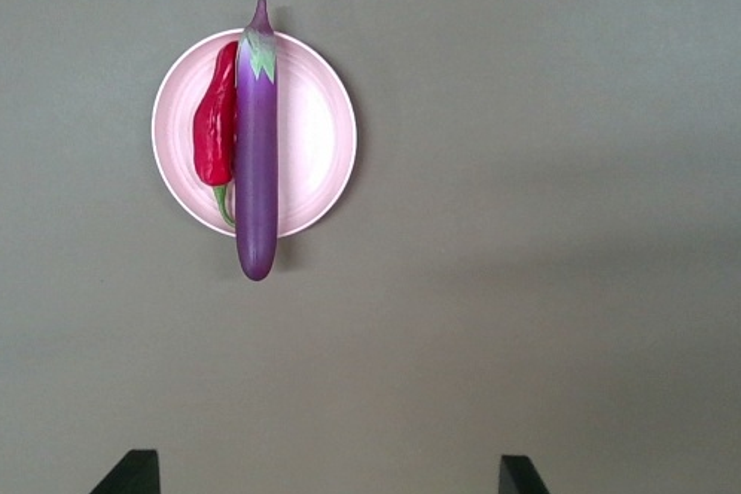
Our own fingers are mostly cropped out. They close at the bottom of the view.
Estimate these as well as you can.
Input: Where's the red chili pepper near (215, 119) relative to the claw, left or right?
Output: left
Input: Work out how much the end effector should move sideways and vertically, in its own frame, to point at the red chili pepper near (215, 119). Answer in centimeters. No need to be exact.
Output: 13 to the left; 17 up
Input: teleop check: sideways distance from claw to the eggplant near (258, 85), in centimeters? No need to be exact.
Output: 9 to the left
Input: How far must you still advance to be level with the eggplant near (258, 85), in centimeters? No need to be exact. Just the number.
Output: 36
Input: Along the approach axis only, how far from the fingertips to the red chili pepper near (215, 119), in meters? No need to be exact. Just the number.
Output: 0.38
